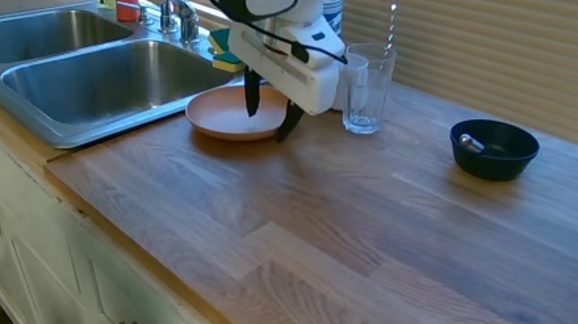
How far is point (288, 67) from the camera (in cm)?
72.6
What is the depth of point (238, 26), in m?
0.77
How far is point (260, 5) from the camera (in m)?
0.59
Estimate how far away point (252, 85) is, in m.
0.81
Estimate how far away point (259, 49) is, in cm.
75.5
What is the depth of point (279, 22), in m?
0.67
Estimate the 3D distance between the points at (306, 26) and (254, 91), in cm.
18.1
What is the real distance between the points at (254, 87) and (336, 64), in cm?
16.7
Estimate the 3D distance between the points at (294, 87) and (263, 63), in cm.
6.8
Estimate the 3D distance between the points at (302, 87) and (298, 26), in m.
0.09
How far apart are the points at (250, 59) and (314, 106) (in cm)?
13.9
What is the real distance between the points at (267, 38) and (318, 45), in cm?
7.1
